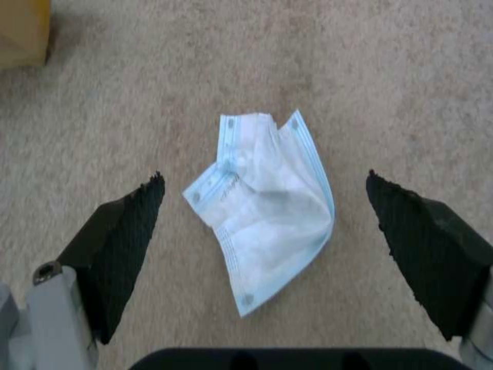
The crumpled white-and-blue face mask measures 93 mm across.
